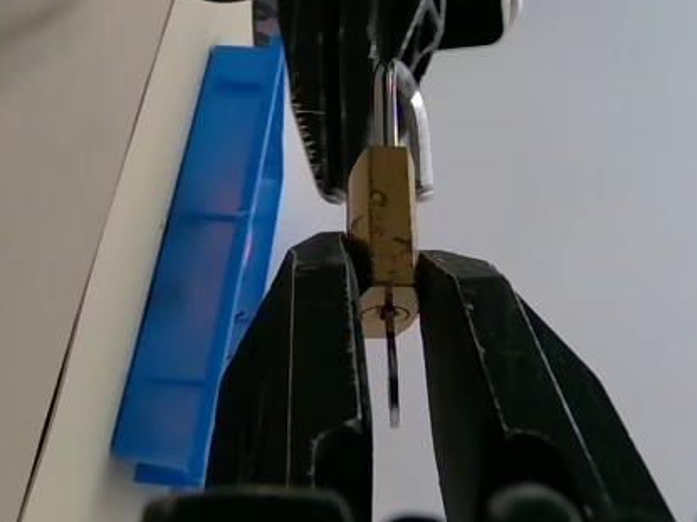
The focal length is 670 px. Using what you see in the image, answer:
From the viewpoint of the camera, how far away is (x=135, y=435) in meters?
0.37

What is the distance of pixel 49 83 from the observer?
23.1cm

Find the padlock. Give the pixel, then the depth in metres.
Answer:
(383, 219), 0.101 metres

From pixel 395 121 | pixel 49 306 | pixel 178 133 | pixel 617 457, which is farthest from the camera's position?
pixel 178 133

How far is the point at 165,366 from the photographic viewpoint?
380 millimetres

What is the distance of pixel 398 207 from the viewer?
0.334 feet

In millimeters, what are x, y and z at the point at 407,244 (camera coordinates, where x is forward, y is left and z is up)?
(100, -9, 3)

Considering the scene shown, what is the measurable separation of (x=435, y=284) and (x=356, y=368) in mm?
29

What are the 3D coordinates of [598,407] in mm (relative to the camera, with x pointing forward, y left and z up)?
(67, -25, -15)

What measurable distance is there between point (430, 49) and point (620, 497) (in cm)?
9.8

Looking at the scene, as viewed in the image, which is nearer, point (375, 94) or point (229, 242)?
point (375, 94)

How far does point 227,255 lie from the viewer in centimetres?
40.9

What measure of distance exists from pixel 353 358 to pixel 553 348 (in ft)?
0.07

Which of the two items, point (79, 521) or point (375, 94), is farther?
point (79, 521)

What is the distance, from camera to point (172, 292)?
0.40 m

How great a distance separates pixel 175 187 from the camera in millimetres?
441

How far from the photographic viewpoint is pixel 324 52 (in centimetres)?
12.3

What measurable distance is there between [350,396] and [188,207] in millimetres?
381
